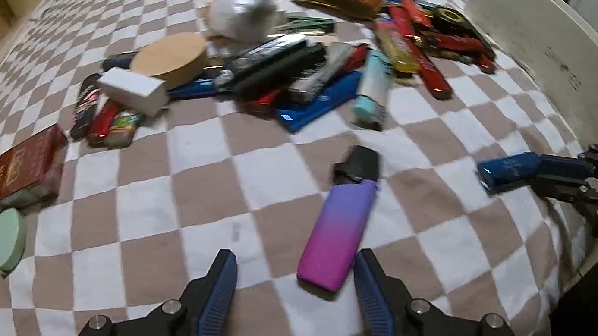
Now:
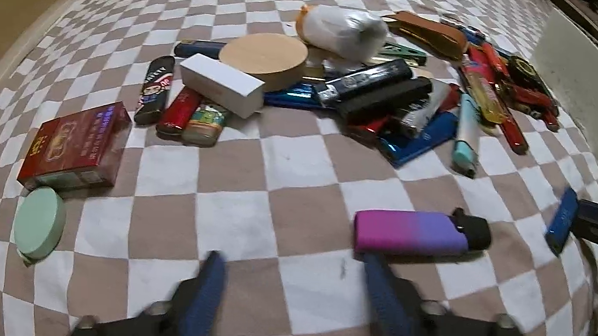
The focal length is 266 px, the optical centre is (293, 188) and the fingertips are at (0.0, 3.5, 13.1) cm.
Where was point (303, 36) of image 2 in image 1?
[211, 29]
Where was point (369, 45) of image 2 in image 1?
[263, 25]
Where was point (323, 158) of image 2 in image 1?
[219, 138]
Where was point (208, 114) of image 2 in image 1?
[124, 118]
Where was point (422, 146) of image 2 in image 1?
[321, 108]
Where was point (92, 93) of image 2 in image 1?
[38, 120]
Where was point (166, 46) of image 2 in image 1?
[95, 64]
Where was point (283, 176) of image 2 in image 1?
[184, 160]
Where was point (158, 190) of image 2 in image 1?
[89, 191]
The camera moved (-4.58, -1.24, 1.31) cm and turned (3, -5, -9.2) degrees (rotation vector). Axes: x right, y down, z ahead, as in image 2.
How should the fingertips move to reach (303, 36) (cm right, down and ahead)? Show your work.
Match in image 1: (211, 29)
Lens distortion: too large to triangulate
Depth by eye ≈ 21.6 cm
Right of the camera ≈ 0.9 cm
Down from the camera ≈ -14.0 cm
Offset = (right, down, depth) − fingertips = (0.9, -14.0, 21.6) − (0.0, 3.5, 13.1) = (0.9, -17.5, 8.5) cm
If I closed now, would that point be between the fingertips? no
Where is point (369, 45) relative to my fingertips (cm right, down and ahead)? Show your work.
Match in image 1: (263, 25)
Lens distortion: too large to triangulate
Depth by eye ≈ 17.3 cm
Right of the camera ≈ 5.7 cm
Down from the camera ≈ -10.7 cm
Offset = (right, down, depth) − fingertips = (5.7, -10.7, 17.3) − (0.0, 3.5, 13.1) = (5.7, -14.2, 4.2) cm
If I closed now, would that point be between the fingertips? no
